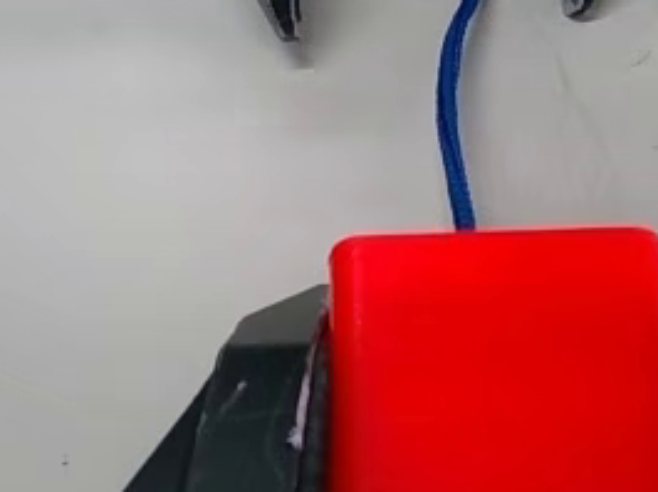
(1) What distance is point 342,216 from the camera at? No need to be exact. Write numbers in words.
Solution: Eleven centimetres
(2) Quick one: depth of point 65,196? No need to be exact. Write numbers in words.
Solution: Twelve centimetres
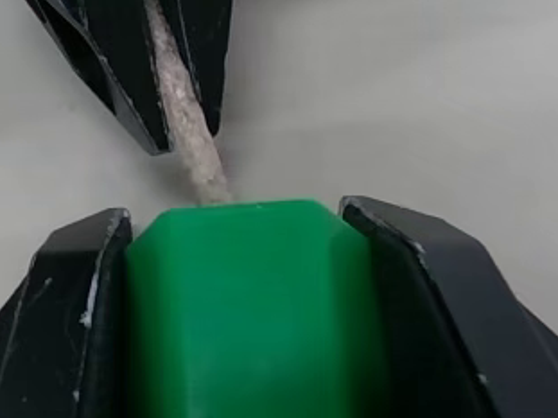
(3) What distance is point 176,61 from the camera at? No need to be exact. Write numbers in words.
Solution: Ten centimetres
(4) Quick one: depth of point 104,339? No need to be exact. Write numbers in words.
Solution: Seven centimetres
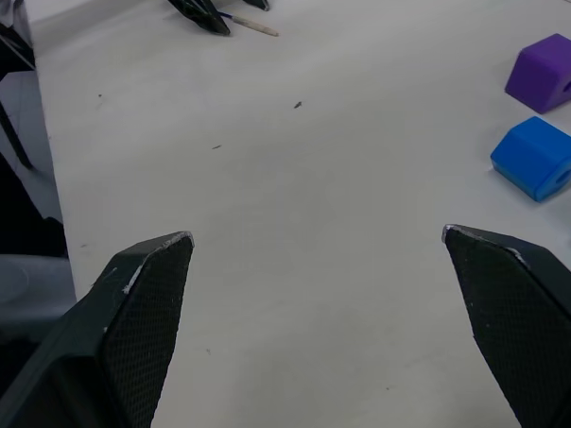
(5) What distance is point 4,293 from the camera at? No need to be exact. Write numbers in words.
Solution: Thirty-five centimetres
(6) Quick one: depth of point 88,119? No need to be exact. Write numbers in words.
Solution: Twenty-eight centimetres
